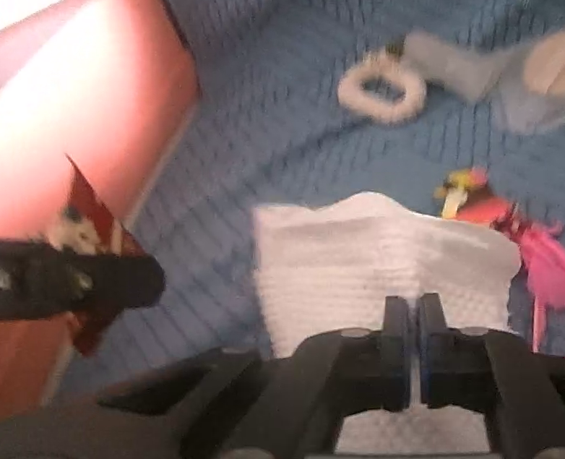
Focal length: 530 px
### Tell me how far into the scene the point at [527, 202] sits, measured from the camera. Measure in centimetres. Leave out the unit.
23.3

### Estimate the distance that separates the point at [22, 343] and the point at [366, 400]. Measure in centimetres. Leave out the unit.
24.0

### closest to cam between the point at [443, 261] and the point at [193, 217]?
point at [443, 261]

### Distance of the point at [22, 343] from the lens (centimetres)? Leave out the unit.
26.7

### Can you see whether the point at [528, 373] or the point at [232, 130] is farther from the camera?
point at [232, 130]

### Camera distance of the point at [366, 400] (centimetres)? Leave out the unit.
9.3

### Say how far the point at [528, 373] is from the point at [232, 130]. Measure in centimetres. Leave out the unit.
31.8

